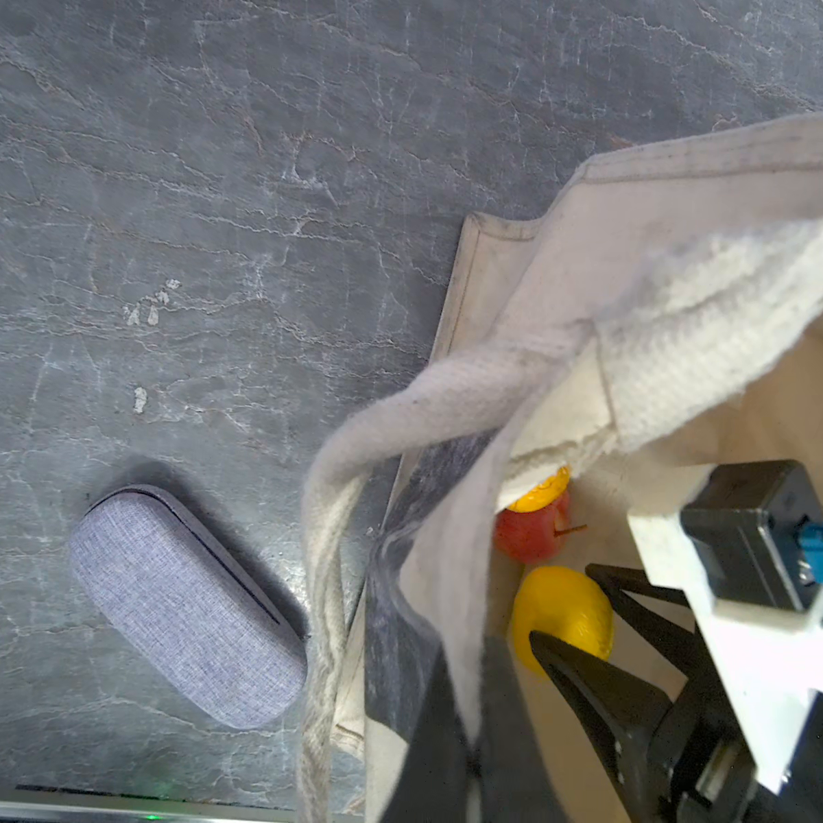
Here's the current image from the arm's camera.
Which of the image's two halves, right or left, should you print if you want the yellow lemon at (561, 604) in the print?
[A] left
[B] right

B

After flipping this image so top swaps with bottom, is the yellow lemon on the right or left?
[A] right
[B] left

A

